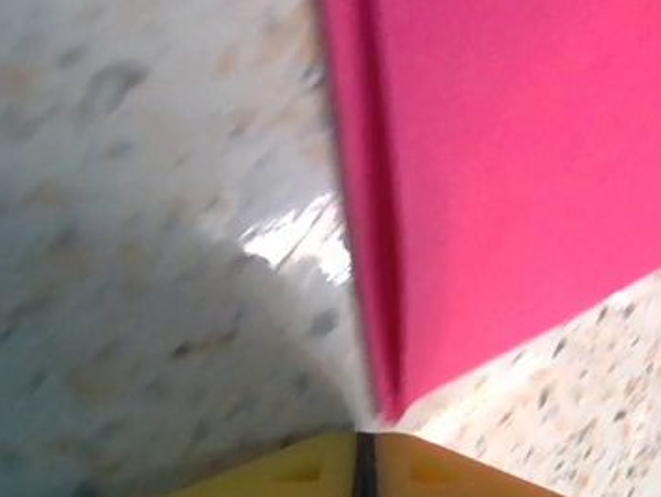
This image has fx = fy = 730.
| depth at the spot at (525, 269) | 10.2cm. |
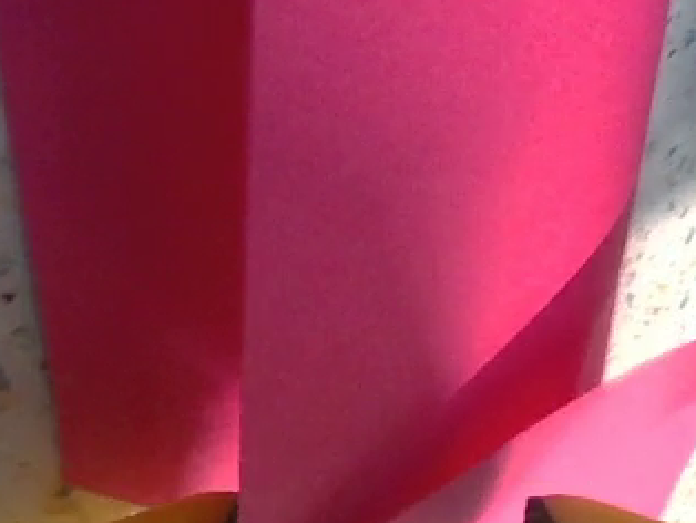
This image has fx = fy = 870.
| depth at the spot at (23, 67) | 6.7cm. |
